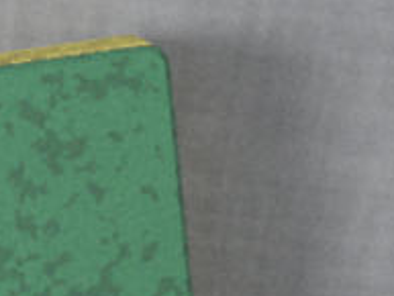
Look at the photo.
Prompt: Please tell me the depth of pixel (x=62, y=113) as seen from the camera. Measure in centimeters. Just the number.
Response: 11.8

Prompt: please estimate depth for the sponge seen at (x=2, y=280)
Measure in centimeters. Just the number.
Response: 12.2

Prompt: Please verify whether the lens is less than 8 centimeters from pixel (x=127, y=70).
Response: No

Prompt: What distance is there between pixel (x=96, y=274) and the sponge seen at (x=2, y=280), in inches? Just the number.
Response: 0.7

